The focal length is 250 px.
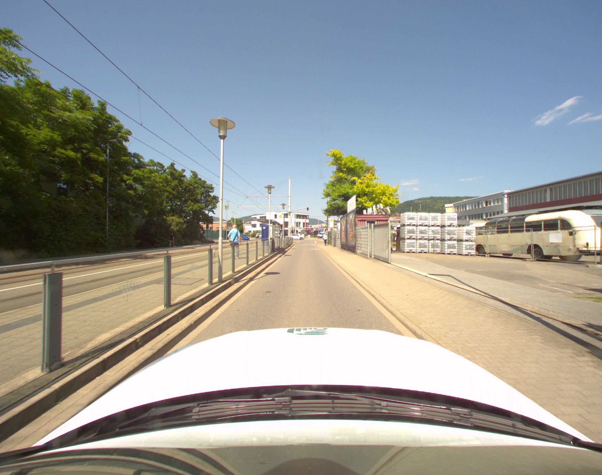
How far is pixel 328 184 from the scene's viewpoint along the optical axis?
119ft

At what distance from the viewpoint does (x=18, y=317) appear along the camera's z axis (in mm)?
3819

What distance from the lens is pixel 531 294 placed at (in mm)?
6187

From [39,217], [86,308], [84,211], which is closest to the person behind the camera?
[86,308]

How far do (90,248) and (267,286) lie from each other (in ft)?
64.0

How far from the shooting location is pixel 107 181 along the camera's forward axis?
2415 cm

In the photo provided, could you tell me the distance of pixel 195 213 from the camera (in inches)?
1340

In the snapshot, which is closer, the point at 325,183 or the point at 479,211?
the point at 325,183

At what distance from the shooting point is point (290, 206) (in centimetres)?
3840

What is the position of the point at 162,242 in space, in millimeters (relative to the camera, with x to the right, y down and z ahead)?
(-17132, 543, 31037)

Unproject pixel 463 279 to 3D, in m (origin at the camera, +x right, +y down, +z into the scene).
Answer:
(5.32, 1.36, 8.10)

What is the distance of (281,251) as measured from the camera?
70.7 ft

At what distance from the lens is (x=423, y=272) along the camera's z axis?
9422 millimetres

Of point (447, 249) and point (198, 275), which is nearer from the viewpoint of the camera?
point (198, 275)

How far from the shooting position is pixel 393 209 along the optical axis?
1355 inches

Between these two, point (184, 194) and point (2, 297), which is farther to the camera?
point (184, 194)

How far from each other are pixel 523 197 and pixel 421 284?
137 feet

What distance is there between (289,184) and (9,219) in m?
28.9

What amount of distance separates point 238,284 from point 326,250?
53.6ft

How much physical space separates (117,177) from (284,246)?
52.7 feet

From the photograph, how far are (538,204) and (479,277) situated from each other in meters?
36.6

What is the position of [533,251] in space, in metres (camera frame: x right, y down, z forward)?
(14.23, 0.85, 15.09)

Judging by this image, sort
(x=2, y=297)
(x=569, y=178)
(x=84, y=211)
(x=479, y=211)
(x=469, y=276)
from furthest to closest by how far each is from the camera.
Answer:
(x=479, y=211) → (x=569, y=178) → (x=84, y=211) → (x=469, y=276) → (x=2, y=297)
